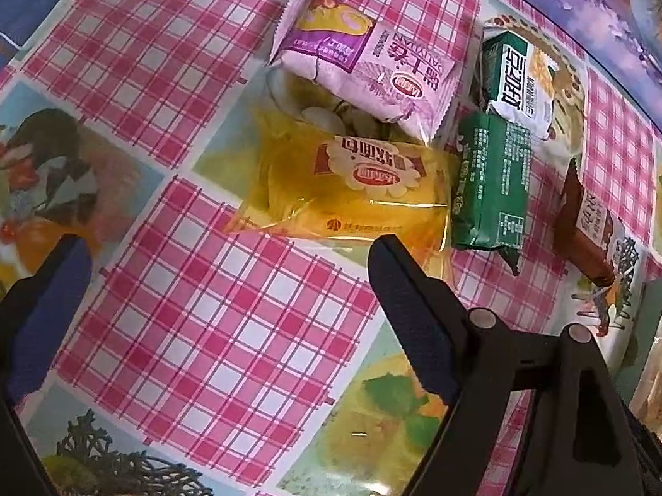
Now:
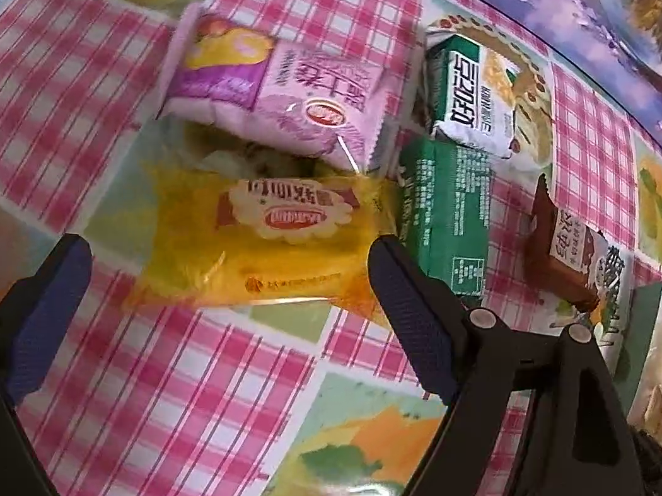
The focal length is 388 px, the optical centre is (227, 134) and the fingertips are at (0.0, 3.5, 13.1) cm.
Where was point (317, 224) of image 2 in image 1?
[392, 185]
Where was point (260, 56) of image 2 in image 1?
[361, 29]
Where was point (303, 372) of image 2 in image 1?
[373, 303]
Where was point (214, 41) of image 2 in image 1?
[326, 11]
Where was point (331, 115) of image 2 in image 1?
[411, 88]
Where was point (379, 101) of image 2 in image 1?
[450, 87]
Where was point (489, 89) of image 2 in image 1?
[533, 80]
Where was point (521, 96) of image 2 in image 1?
[558, 92]
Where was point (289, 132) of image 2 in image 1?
[376, 95]
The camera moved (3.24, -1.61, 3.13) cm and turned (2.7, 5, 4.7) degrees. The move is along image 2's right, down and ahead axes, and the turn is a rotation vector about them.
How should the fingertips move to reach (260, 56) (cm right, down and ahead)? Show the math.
In image 1: (361, 29)
Lens distortion: too large to triangulate
Depth ≈ 16.2 cm
Right of the camera = (x - centre x) * depth / focal length = (260 - 227) * 16.2 / 388 = 1.4 cm
Down from the camera = (y - centre y) * depth / focal length = (56 - 134) * 16.2 / 388 = -3.3 cm
Offset = (right, down, depth) - fingertips = (1.4, -3.3, 16.2) - (0.0, 3.5, 13.1) = (1.4, -6.8, 3.1) cm
Would closing now pinch that exact spot? no
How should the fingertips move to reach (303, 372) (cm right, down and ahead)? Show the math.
In image 1: (373, 303)
Lens distortion: too large to triangulate
Depth ≈ 14.4 cm
Right of the camera ≈ 3.3 cm
Down from the camera ≈ 10.4 cm
Offset = (right, down, depth) - fingertips = (3.3, 10.4, 14.4) - (0.0, 3.5, 13.1) = (3.3, 6.9, 1.3) cm
Would closing now pinch that exact spot? no
